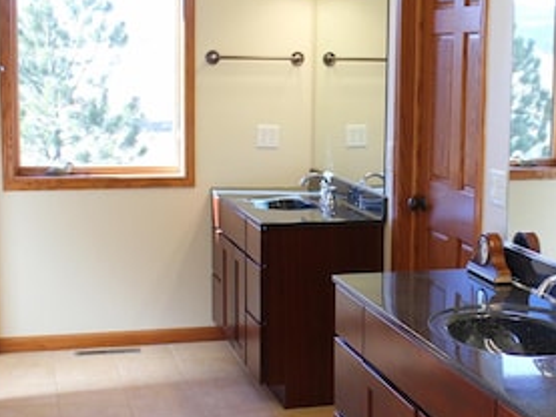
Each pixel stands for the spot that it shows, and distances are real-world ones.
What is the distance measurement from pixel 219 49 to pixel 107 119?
0.70 m

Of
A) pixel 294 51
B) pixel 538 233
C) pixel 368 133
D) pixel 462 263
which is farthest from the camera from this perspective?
pixel 294 51

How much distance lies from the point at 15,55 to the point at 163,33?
765 mm

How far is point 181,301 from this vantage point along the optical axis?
577cm

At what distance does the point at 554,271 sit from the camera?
3.07 m

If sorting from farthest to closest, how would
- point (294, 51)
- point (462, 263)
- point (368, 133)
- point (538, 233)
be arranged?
1. point (294, 51)
2. point (368, 133)
3. point (462, 263)
4. point (538, 233)

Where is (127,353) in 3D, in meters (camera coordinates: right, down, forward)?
(-0.78, 0.76, 5.55)

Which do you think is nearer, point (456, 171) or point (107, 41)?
point (456, 171)

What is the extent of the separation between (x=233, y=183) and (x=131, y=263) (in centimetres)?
69

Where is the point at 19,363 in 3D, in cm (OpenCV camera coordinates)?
(-129, 78, 537)

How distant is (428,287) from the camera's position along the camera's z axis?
125 inches

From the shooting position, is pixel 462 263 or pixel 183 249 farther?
pixel 183 249

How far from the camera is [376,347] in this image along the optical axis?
297 centimetres

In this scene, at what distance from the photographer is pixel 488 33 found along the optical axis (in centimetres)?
363

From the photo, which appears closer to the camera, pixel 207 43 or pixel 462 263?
pixel 462 263

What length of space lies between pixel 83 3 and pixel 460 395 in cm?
376

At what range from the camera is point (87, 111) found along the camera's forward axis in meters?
5.61

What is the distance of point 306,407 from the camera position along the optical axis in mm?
4582

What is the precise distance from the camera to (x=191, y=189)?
5.70 m

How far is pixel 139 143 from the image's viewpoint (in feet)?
18.8

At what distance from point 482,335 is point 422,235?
156 cm

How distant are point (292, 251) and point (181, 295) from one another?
1.45m

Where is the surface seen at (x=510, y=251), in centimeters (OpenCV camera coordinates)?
(75, 14, 333)
